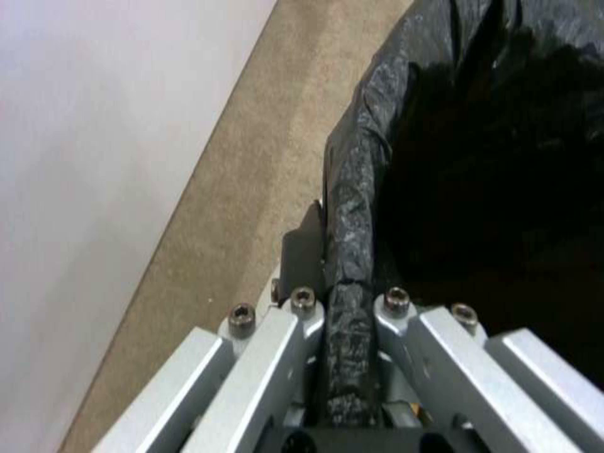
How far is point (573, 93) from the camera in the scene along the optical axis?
0.514 ft

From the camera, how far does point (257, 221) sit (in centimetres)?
54.3

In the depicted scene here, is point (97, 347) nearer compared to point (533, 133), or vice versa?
point (533, 133)

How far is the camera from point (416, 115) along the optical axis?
141mm

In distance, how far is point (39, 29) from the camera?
24.2 cm

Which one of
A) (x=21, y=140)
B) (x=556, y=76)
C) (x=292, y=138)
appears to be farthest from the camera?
(x=292, y=138)

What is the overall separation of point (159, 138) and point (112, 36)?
0.132 m

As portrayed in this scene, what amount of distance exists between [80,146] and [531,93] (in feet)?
1.211

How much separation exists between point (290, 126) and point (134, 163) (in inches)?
13.18

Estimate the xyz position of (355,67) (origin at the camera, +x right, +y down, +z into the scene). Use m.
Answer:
(0.133, -0.294, 0.759)

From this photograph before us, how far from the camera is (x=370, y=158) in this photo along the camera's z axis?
0.114 m

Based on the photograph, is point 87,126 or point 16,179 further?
point 87,126

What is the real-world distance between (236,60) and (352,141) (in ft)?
1.966

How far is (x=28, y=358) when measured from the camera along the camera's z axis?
0.297m

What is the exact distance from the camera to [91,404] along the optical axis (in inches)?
15.78

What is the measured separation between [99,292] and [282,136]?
388mm

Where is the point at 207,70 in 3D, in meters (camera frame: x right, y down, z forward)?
(-0.163, -0.203, 0.532)

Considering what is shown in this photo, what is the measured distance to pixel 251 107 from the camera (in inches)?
25.95

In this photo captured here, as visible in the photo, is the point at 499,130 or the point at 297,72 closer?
the point at 499,130

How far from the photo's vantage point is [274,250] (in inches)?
20.64

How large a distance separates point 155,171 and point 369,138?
404mm

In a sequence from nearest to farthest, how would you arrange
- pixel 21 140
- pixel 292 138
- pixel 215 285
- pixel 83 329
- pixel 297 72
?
pixel 21 140
pixel 83 329
pixel 215 285
pixel 292 138
pixel 297 72

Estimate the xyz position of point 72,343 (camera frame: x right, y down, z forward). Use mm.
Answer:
(-265, 102, 351)
